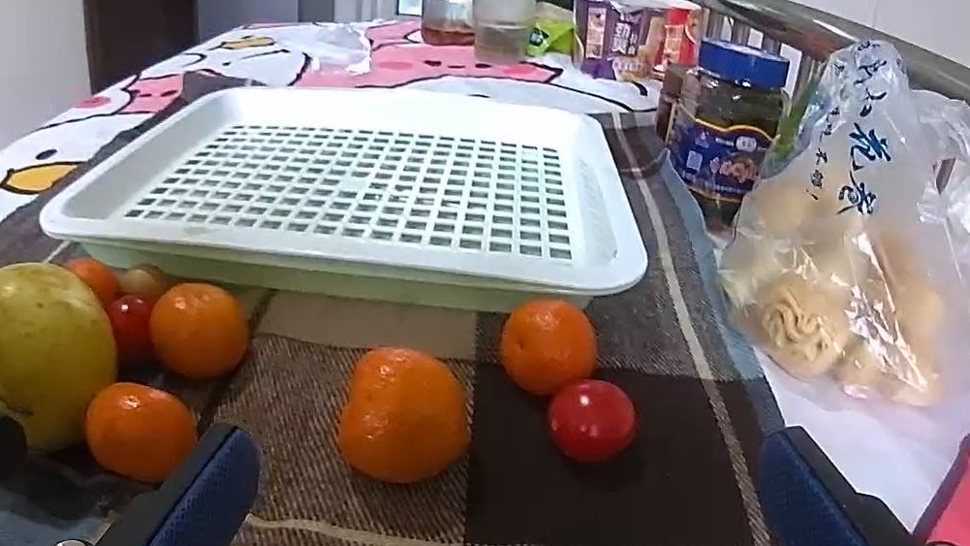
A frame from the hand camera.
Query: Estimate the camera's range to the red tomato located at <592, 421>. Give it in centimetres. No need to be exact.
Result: Around 20 centimetres.
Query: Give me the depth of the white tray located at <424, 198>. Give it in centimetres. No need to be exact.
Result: Around 36 centimetres.
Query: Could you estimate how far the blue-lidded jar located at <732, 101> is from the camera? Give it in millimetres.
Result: Around 349 millimetres.
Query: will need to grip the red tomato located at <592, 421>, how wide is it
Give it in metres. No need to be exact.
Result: Around 0.03 metres.
